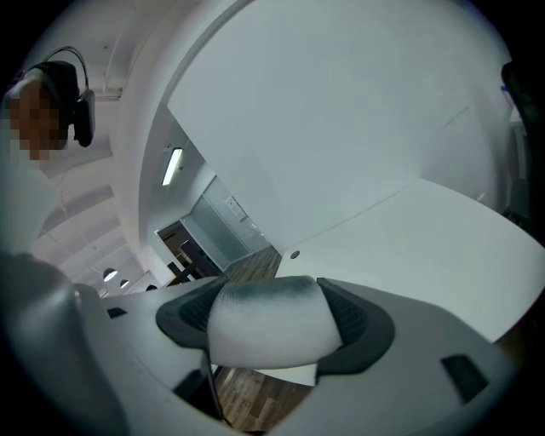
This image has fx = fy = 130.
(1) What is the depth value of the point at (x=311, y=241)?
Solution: 651 millimeters, roughly.
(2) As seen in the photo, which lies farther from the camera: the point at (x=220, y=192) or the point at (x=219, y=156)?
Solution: The point at (x=220, y=192) is the more distant one.
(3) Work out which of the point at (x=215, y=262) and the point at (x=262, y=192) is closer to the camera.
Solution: The point at (x=262, y=192) is closer to the camera.
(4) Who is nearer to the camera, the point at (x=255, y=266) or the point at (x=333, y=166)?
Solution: It's the point at (x=333, y=166).
